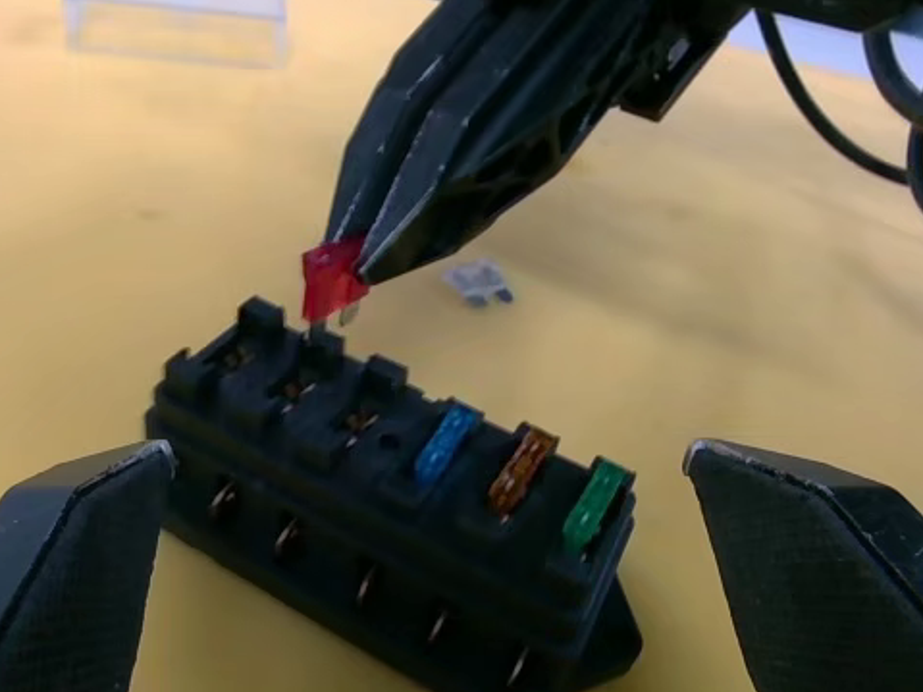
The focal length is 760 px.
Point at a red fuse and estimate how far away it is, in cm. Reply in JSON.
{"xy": [332, 278], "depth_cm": 13.5}
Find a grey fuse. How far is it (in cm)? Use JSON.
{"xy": [476, 288], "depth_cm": 24.3}
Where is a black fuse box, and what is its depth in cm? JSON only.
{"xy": [388, 532], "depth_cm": 13.4}
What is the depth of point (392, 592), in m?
0.141
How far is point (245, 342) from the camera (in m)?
0.157
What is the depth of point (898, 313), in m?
0.263
